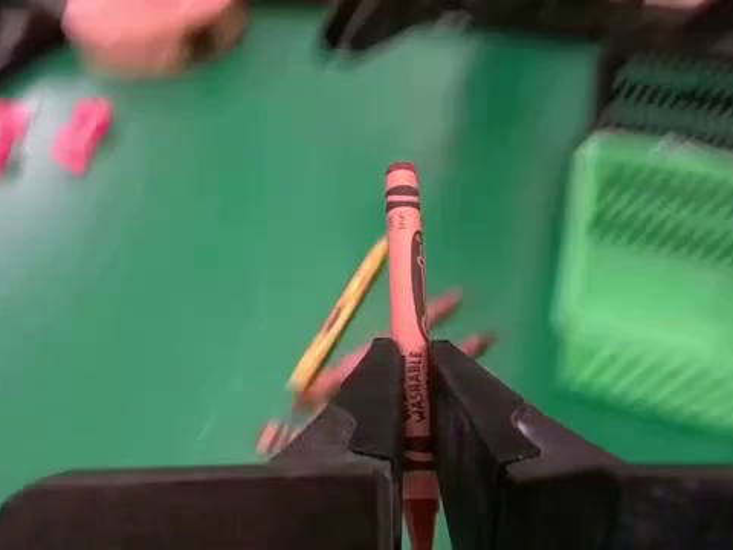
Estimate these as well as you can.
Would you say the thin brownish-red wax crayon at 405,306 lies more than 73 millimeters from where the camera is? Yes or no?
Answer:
Yes.
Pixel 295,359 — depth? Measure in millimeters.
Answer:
239 millimeters from the camera.
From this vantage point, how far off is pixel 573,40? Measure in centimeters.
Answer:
It's roughly 40.9 centimeters from the lens.
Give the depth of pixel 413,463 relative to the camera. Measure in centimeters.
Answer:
8.8 centimeters or so.
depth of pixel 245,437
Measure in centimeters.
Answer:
Pixel 245,437 sits about 21.4 centimeters away.
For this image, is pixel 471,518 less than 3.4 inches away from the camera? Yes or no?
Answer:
Yes.
